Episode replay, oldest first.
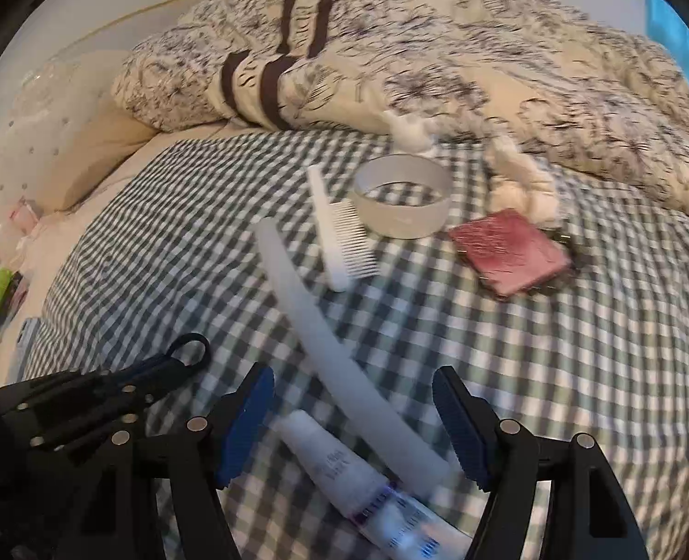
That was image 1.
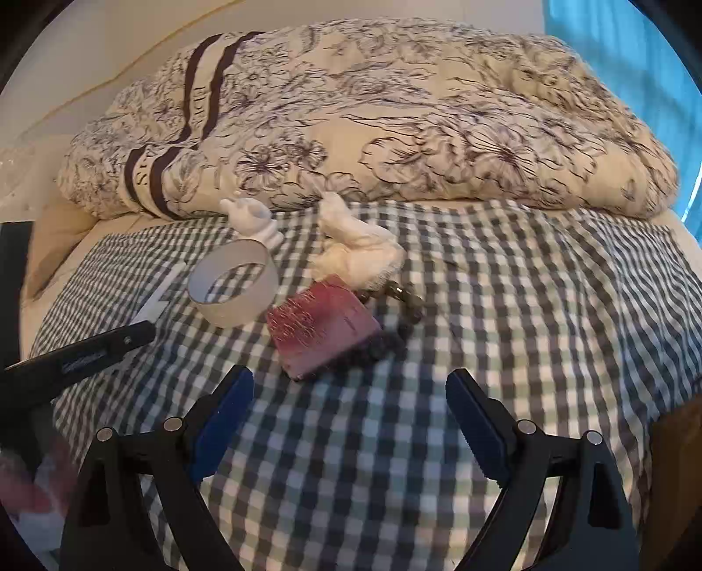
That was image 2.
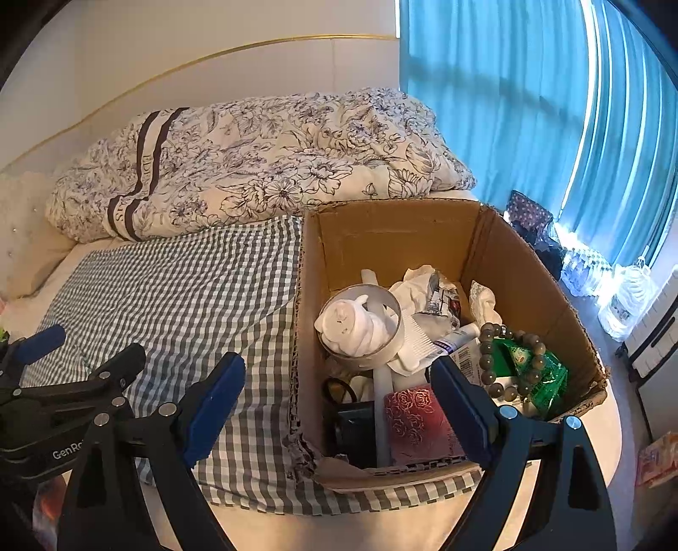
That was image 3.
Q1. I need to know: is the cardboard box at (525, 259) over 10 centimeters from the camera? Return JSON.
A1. {"result": true}

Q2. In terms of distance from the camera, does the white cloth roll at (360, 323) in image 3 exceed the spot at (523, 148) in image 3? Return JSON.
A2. {"result": false}

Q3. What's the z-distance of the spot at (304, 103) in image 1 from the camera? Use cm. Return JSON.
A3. {"result_cm": 30.9}

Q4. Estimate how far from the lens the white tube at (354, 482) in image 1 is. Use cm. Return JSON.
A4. {"result_cm": 10.6}

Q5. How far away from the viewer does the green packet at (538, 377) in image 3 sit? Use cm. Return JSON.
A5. {"result_cm": 14.8}

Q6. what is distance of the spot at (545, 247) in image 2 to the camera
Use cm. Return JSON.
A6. {"result_cm": 19.4}

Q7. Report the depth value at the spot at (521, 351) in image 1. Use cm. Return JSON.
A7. {"result_cm": 14.1}

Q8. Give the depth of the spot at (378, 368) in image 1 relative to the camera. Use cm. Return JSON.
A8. {"result_cm": 15.1}

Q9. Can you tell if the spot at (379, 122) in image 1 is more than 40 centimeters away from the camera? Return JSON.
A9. {"result": false}

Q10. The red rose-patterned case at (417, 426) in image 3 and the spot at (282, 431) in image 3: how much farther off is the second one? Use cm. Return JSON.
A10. {"result_cm": 6.6}

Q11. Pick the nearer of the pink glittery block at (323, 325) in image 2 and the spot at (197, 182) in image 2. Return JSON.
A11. {"result": "pink glittery block at (323, 325) in image 2"}

